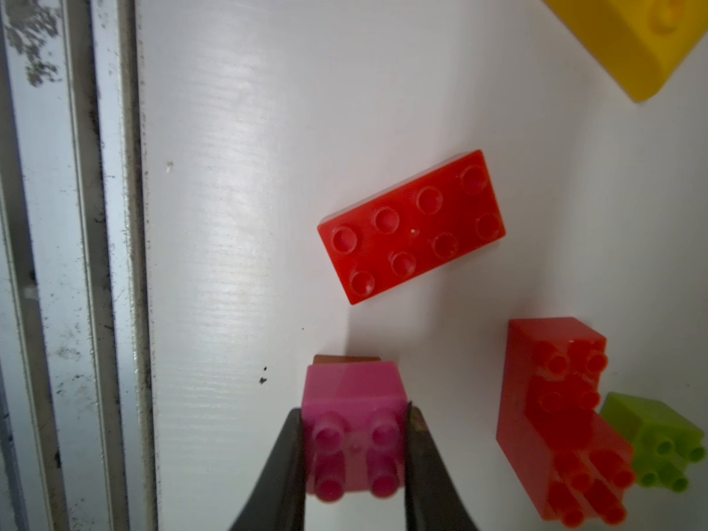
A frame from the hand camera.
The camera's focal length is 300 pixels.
[request] I'd like the distance from the camera to the long red brick at pixel [412, 224]. Report lengths in inches. Roughly is fine. Spell it out.
[reply] four inches
[request] I'd like the distance from the camera to the surface at [255, 443]. Report lengths in inches. Roughly is fine. Spell it out.
[reply] six inches
[request] I'd like the distance from the camera to the metal rail at pixel [60, 231]. Report lengths in inches. Roughly is fine. Spell it out.
[reply] five inches
[request] I'd like the distance from the camera to the pink brick at pixel [352, 390]. Report lengths in inches. Roughly is fine. Spell it out.
[reply] four inches
[request] I'd like the distance from the camera to the red L-block at pixel [556, 414]. Report lengths in inches. Roughly is fine. Spell it out.
[reply] five inches
[request] I'd like the distance from the camera to the surface at [249, 225]. Report lengths in inches. Roughly is fine. Spell it out.
[reply] five inches
